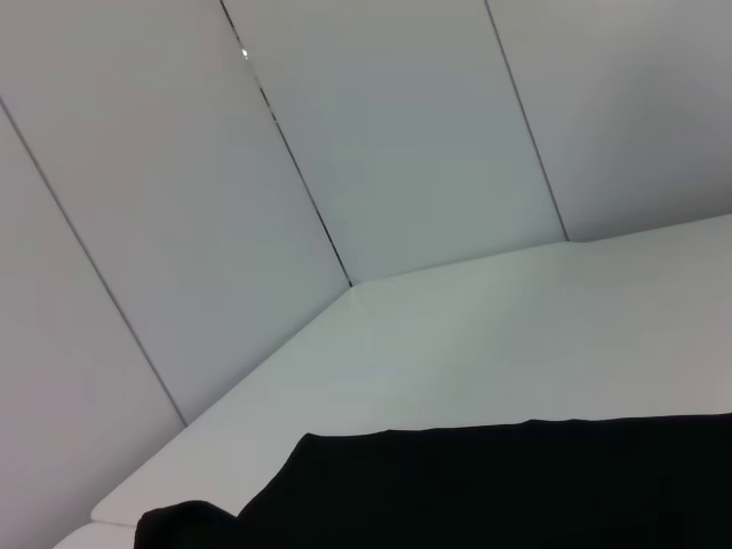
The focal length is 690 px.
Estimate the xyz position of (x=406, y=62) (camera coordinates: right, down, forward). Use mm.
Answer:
(48, -303, 980)

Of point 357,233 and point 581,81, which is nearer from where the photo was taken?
point 581,81

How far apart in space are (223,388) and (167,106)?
1.350ft

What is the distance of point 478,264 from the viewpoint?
1.058 meters

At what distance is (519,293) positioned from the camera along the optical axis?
0.883 metres

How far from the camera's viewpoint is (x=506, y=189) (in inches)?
39.40

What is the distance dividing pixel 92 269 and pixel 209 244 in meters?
0.182

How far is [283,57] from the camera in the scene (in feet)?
3.525

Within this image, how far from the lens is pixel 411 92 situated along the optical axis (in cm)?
100.0

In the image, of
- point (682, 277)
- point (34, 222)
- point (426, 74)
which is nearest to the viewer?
point (682, 277)

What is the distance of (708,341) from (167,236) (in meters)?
0.693

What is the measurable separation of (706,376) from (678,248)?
29.3cm

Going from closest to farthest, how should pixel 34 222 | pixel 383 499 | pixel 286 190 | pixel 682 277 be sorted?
pixel 383 499 → pixel 682 277 → pixel 34 222 → pixel 286 190

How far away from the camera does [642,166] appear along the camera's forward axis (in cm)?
89.3

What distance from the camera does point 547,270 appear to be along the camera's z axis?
91.8 cm

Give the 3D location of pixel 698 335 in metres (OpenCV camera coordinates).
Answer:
(0.288, 0.052, 0.619)

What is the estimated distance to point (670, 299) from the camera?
2.317ft

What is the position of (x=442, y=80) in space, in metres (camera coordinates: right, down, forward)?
(0.096, -0.274, 0.967)

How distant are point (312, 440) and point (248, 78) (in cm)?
62.5

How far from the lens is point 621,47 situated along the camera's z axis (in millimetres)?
836

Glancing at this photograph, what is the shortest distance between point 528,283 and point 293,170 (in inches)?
18.07

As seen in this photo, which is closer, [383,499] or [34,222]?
[383,499]
